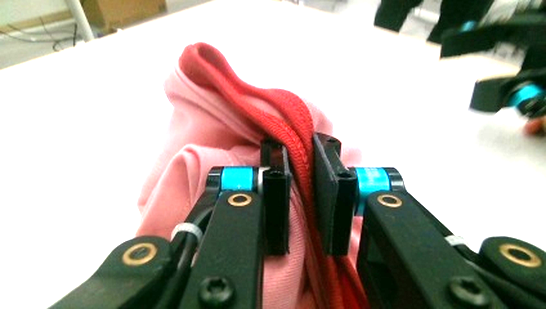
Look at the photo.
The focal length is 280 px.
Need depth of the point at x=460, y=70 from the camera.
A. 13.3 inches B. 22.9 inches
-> A. 13.3 inches
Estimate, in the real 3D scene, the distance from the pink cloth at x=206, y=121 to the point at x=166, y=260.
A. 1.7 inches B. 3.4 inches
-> B. 3.4 inches
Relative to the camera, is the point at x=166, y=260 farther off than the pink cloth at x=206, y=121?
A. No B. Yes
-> A. No
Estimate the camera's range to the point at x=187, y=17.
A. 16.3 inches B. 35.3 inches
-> A. 16.3 inches
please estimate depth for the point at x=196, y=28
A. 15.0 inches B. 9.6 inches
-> A. 15.0 inches
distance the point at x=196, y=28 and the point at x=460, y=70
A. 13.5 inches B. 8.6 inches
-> A. 13.5 inches
